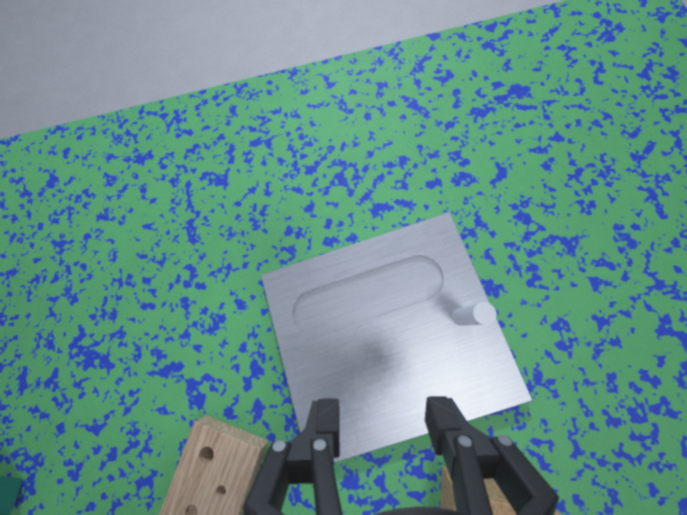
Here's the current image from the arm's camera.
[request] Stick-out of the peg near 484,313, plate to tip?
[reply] Approx. 6 centimetres
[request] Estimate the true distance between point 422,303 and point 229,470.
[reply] Approx. 20 centimetres
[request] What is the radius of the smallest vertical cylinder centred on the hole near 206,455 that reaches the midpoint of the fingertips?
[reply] Approx. 15 centimetres
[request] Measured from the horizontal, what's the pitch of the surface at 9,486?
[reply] Approx. 90 degrees
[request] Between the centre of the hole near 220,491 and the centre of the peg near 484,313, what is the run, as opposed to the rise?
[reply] Approx. 23 centimetres
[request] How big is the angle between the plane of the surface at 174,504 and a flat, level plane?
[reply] Approx. 0 degrees
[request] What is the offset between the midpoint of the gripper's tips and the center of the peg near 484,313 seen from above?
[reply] Approx. 8 centimetres
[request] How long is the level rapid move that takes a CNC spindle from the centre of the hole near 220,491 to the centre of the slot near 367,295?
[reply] Approx. 19 centimetres
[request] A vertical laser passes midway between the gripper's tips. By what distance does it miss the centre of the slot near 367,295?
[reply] Approx. 7 centimetres
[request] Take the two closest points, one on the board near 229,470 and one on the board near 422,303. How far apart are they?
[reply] Approx. 3 centimetres
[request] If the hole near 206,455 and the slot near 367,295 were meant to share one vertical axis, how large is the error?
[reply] Approx. 18 centimetres
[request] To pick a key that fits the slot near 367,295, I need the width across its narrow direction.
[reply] Approx. 4 centimetres
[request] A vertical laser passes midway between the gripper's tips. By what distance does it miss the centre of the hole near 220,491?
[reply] Approx. 15 centimetres
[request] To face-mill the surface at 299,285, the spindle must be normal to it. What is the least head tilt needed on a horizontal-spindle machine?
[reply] Approx. 90 degrees
